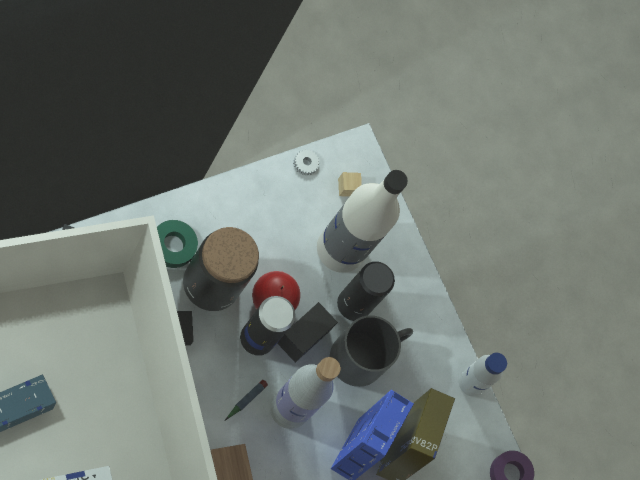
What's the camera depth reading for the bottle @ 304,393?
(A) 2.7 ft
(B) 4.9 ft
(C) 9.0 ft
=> C
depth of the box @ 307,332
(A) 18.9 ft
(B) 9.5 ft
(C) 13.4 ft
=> B
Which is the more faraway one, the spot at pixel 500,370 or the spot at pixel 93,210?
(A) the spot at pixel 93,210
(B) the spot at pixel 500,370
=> A
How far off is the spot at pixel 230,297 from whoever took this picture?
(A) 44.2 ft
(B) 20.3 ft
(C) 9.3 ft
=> C
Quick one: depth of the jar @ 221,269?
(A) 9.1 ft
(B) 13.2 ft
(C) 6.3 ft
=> A
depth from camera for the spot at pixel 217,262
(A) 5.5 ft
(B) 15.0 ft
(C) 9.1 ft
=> C
